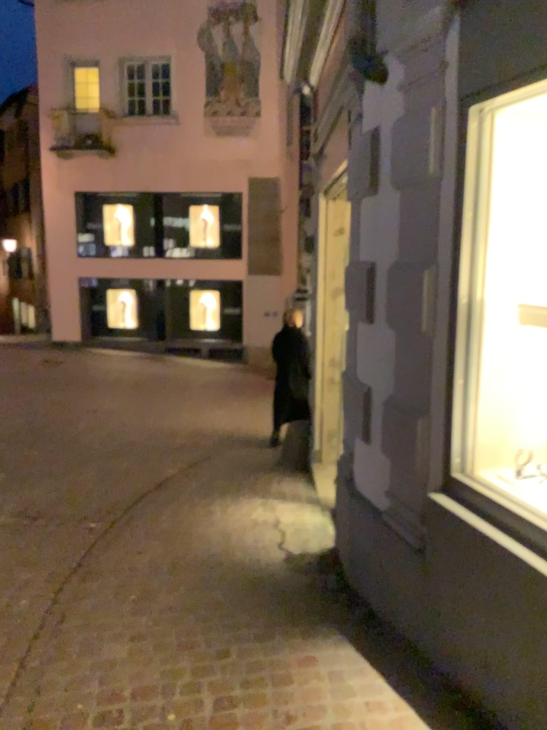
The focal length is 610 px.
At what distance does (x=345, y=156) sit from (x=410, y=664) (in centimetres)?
274

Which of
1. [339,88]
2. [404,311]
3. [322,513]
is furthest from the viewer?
[322,513]

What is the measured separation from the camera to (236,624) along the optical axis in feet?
8.48

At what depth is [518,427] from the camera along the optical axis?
2.28 metres

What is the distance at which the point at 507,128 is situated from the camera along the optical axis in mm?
2117

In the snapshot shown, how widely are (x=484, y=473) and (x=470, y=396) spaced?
31 centimetres

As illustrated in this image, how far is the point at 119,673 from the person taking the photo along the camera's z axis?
7.37ft

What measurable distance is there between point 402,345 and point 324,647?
122 cm

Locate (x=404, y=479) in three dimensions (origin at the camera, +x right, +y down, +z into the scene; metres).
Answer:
(0.52, 0.48, 2.42)

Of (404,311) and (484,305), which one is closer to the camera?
(484,305)

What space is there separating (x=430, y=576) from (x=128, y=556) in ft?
6.02

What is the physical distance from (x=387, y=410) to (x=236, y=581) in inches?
47.2

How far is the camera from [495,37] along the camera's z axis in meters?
1.80

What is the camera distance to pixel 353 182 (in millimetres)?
2668

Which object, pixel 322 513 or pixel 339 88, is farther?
pixel 322 513

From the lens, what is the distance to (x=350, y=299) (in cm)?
280

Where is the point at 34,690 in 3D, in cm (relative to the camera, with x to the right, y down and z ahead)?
(-84, 118, 217)

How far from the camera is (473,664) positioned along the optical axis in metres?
1.98

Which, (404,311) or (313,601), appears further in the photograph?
(313,601)

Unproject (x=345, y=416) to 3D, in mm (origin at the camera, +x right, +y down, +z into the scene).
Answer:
(340, 279, 2875)

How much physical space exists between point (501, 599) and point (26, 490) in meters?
3.73

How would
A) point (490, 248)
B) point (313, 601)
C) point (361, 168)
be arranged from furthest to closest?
point (313, 601)
point (361, 168)
point (490, 248)

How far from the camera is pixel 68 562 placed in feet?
10.8
